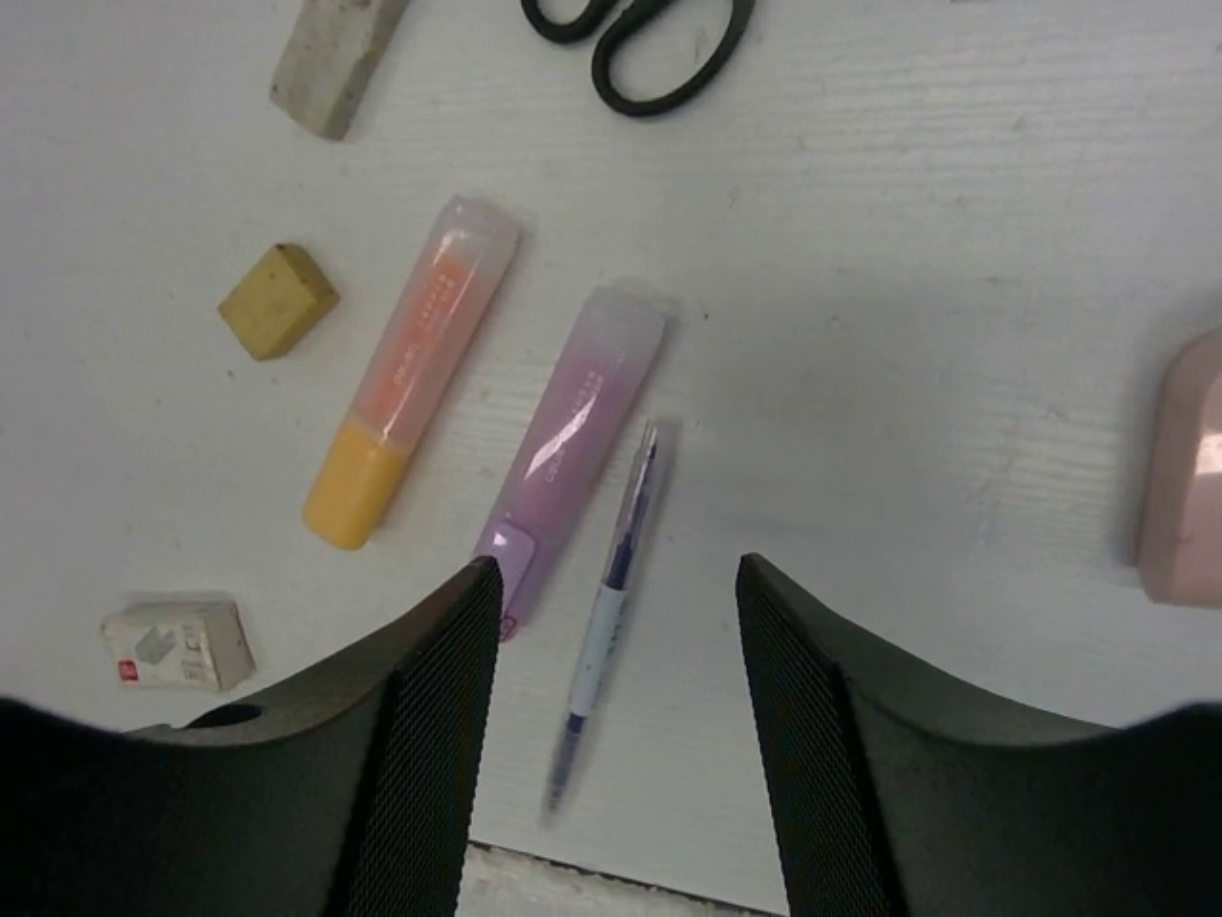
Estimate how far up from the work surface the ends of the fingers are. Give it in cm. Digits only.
7.4

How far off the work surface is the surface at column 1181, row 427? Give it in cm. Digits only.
1.5

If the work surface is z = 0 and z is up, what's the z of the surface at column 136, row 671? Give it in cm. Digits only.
1.6

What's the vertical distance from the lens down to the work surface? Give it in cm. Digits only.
20.6

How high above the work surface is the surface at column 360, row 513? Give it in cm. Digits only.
1.6

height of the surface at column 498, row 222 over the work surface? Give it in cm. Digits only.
0.0

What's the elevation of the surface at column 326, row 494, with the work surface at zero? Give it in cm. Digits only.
1.7

